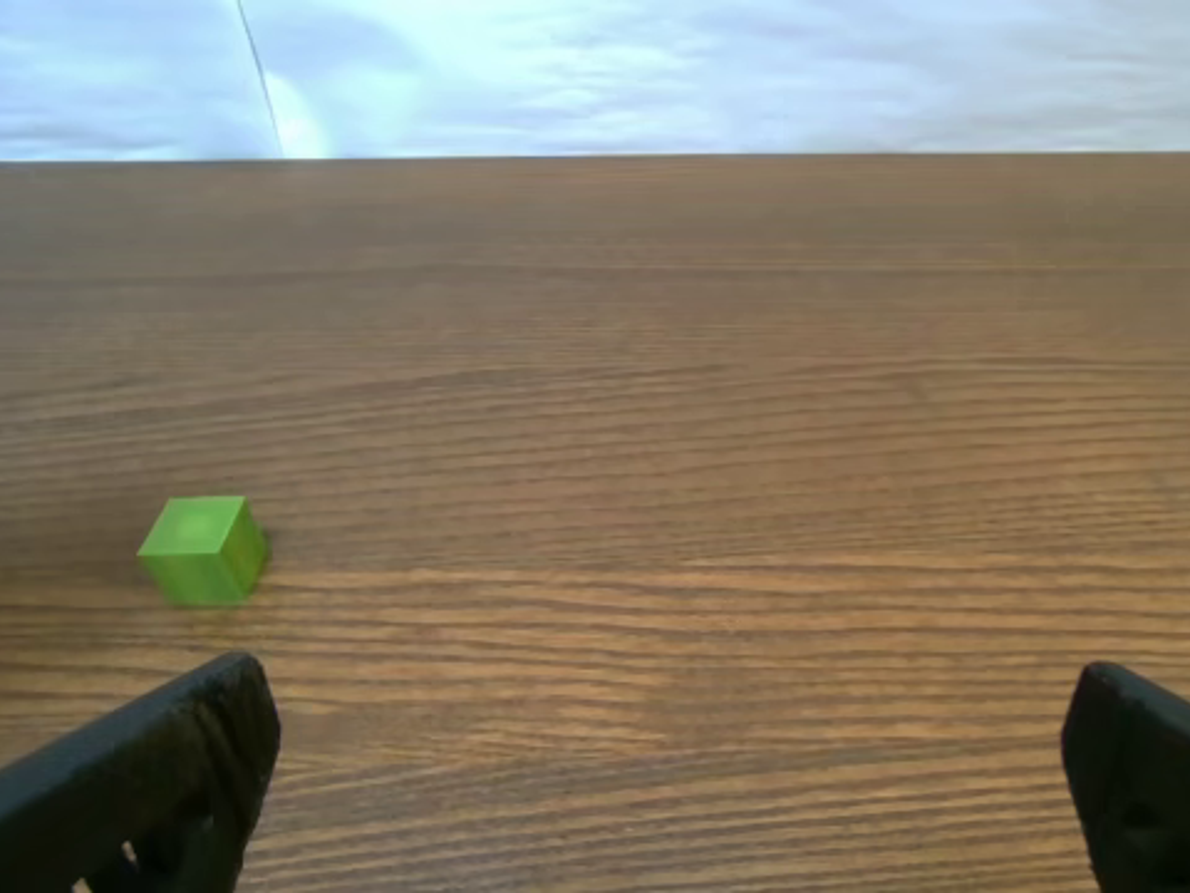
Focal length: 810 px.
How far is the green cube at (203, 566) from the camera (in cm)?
28.0
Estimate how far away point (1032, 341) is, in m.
0.405
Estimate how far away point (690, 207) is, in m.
0.517
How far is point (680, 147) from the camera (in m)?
0.585
